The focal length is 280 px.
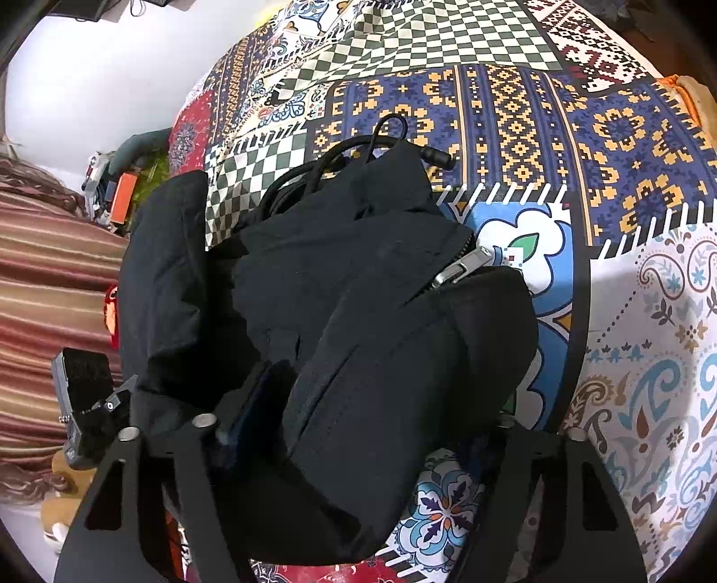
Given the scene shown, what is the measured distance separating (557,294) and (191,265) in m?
0.204

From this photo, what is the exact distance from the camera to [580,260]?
0.097 metres

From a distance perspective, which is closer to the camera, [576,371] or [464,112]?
[576,371]

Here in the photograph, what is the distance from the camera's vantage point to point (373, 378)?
0.240ft

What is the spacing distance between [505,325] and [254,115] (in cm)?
28.0

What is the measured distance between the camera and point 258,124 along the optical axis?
214mm

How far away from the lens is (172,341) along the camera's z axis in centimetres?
13.4

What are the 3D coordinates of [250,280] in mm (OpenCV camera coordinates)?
(-57, -9, 152)

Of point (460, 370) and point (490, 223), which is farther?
point (490, 223)

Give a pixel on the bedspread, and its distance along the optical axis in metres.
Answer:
(560,135), 0.106 metres

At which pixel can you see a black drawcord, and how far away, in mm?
(338,150), 162 mm

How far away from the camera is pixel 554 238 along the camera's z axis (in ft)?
0.356

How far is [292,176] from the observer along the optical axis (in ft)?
0.591

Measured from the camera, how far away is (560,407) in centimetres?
8.9

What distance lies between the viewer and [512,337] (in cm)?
8.4

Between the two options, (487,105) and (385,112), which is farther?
(385,112)

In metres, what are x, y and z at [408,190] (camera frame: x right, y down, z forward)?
(0.030, -0.053, 0.130)

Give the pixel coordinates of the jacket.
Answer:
(359, 292)

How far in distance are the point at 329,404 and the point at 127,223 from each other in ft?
5.839
